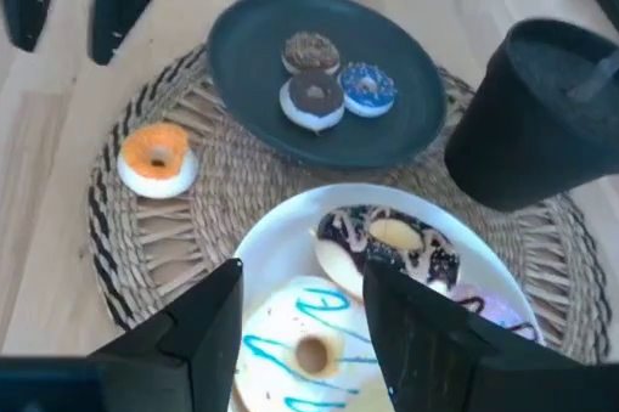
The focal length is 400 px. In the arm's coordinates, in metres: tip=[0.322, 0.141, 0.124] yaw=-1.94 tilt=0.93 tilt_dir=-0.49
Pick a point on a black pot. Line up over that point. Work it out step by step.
Black pot: pixel (532, 146)
Where the gripper would land: (261, 360)
Error right in the image ≈ 0.164 m
Error up in the image ≈ 0.127 m
Image right, in the arm's axes = (cos(yaw), sin(yaw)) = (cos(-1.94), sin(-1.94)) = (-0.361, -0.933)
Image up, in the arm's axes = (-sin(yaw), cos(yaw)) = (0.933, -0.361)
Move = error right * image right + error up * image up = 0.164 * (-0.361, -0.933) + 0.127 * (0.933, -0.361) = (0.059, -0.199) m
Target = tip + move = (0.322, 0.141) + (0.059, -0.199) = (0.381, -0.058) m
Length of the move = sqrt(0.059^2 + (-0.199)^2) = 0.208 m
Lined up before the move (within 0.02 m)? 0.208 >= 0.02, so no
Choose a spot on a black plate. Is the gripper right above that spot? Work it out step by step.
Black plate: pixel (370, 144)
Where the gripper would land: (261, 360)
Error right in the image ≈ 0.085 m
Error up in the image ≈ 0.167 m
Image right, in the arm's axes = (cos(yaw), sin(yaw)) = (cos(-1.94), sin(-1.94)) = (-0.361, -0.933)
Image up, in the arm's axes = (-sin(yaw), cos(yaw)) = (0.933, -0.361)
Move = error right * image right + error up * image up = 0.085 * (-0.361, -0.933) + 0.167 * (0.933, -0.361) = (0.125, -0.140) m
Target = tip + move = (0.322, 0.141) + (0.125, -0.140) = (0.447, 0.001) m
Length of the move = sqrt(0.125^2 + (-0.140)^2) = 0.188 m
Lined up (within 0.02 m)? 0.188 >= 0.02, so no
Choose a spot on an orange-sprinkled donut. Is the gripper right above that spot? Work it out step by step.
Orange-sprinkled donut: pixel (156, 159)
Where the gripper would land: (261, 360)
Error right in the image ≈ -0.068 m
Error up in the image ≈ 0.122 m
Image right, in the arm's axes = (cos(yaw), sin(yaw)) = (cos(-1.94), sin(-1.94)) = (-0.361, -0.933)
Image up, in the arm's axes = (-sin(yaw), cos(yaw)) = (0.933, -0.361)
Move = error right * image right + error up * image up = -0.068 * (-0.361, -0.933) + 0.122 * (0.933, -0.361) = (0.138, 0.019) m
Target = tip + move = (0.322, 0.141) + (0.138, 0.019) = (0.460, 0.160) m
Length of the move = sqrt(0.138^2 + 0.019^2) = 0.139 m
Lined up (within 0.02 m)? 0.139 >= 0.02, so no
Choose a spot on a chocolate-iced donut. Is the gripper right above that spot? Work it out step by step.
Chocolate-iced donut: pixel (310, 54)
Where the gripper would land: (261, 360)
Error right in the image ≈ 0.037 m
Error up in the image ≈ 0.240 m
Image right, in the arm's axes = (cos(yaw), sin(yaw)) = (cos(-1.94), sin(-1.94)) = (-0.361, -0.933)
Image up, in the arm's axes = (-sin(yaw), cos(yaw)) = (0.933, -0.361)
Move = error right * image right + error up * image up = 0.037 * (-0.361, -0.933) + 0.240 * (0.933, -0.361) = (0.211, -0.121) m
Target = tip + move = (0.322, 0.141) + (0.211, -0.121) = (0.533, 0.020) m
Length of the move = sqrt(0.211^2 + (-0.121)^2) = 0.243 m
Lined up (within 0.02 m)? 0.243 >= 0.02, so no
